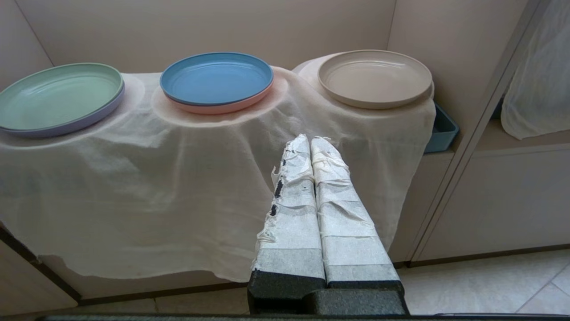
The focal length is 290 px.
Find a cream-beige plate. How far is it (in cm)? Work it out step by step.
Position in the image: (375, 79)
Edge pixels: (319, 79), (431, 79)
Size in pixels = 431 − 319 = 112 px
Physical size ≈ 20.1 cm
Distance from the camera = focal length × physical size ÷ size in pixels = 290 × 20.1 ÷ 112 = 52.0 cm
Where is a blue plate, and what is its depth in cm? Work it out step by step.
Position in the image: (214, 78)
Edge pixels: (160, 85), (272, 72)
Size in pixels = √((272 − 160)² + (85 − 72)²) = 113 px
Physical size ≈ 19.9 cm
Distance from the camera = focal length × physical size ÷ size in pixels = 290 × 19.9 ÷ 113 = 51.1 cm
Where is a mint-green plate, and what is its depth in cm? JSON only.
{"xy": [52, 98], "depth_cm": 50.0}
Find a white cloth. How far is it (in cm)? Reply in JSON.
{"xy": [137, 195], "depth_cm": 43.6}
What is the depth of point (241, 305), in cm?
72.4
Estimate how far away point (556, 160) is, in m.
0.545
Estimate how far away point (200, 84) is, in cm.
53.1
